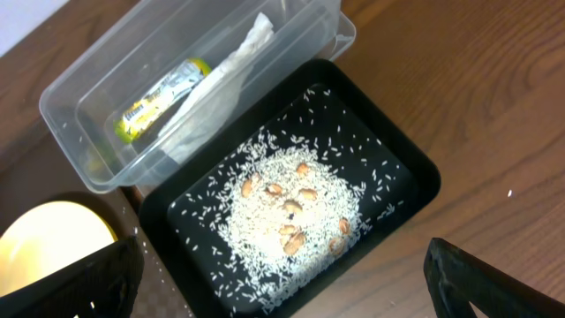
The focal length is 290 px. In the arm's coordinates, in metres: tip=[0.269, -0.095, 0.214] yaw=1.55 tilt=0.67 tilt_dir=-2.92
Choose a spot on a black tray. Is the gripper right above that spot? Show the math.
Black tray: pixel (316, 95)
Going straight down, the gripper lands at: (319, 235)
Offset right in the picture ≈ 0.000 m
Offset up in the picture ≈ 0.159 m
Picture right, in the arm's axes = (cos(yaw), sin(yaw)) = (cos(1.55), sin(1.55)) = (0.021, 1.000)
Picture up, in the arm's axes = (-sin(yaw), cos(yaw)) = (-1.000, 0.021)
Move = offset right · picture right + offset up · picture up = 0.000 · (0.021, 1.000) + 0.159 · (-1.000, 0.021) = (-0.159, 0.003) m
New position = tip + move = (0.269, -0.095) + (-0.159, 0.003) = (0.110, -0.092) m
Distance to move = √((-0.159)² + 0.003²) = 0.159 m
Lined up (within 0.02 m)? 0.159 ≥ 0.02, so no
